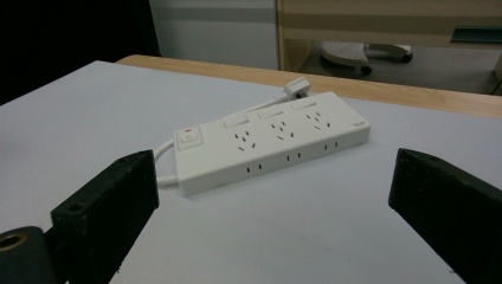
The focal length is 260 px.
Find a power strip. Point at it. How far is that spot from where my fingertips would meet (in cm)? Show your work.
Where the fingertips would meet: at (270, 161), depth ~ 11.2 cm
Power strip: at (231, 149), depth ~ 27.2 cm
Forward = object depth - fingertip depth = 27.2 - 11.2 = 16.0 cm
Right of the fingertips ~ -2.9 cm
Down from the fingertips ~ -0.1 cm
Distance = sqrt(forward**2 + right**2 + down**2) = sqrt(16.0**2 + (-2.9)**2 + (-0.1)**2) = 16.3 cm
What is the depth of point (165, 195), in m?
0.265
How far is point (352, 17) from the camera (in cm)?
121.9
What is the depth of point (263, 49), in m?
1.493
